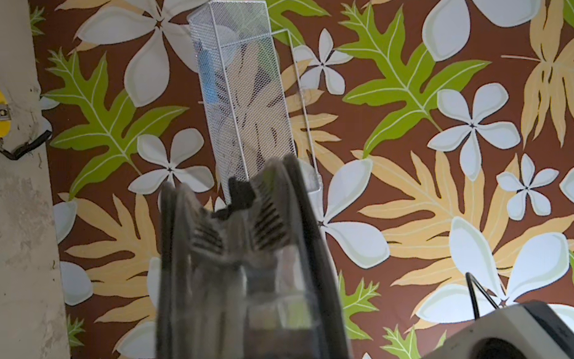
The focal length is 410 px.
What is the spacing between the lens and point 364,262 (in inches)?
27.00

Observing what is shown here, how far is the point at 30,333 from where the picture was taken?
20.20 inches

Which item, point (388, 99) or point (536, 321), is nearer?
point (536, 321)

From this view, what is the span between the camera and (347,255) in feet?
2.250

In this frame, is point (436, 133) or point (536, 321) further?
point (436, 133)

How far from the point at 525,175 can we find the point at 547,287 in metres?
0.174

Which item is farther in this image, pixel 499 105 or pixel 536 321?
pixel 499 105

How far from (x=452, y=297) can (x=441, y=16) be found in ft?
1.419

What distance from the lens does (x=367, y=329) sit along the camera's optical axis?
2.232 ft

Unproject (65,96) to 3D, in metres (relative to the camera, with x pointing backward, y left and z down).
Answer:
(-0.695, 0.382, -0.132)

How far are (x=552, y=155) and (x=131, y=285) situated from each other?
726mm

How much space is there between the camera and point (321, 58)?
2.316ft

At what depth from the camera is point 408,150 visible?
70.0cm

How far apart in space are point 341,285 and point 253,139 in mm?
270

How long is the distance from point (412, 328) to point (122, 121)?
1.912ft

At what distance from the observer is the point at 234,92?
0.701 m

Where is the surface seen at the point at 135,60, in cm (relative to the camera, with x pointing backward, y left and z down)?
(-70.2, 26.0, -18.8)

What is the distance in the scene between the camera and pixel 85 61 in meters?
0.699

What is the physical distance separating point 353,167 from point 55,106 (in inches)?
20.35

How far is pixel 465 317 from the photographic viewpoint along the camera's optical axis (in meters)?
0.687

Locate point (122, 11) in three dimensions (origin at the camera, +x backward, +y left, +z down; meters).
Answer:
(-0.706, 0.284, -0.267)
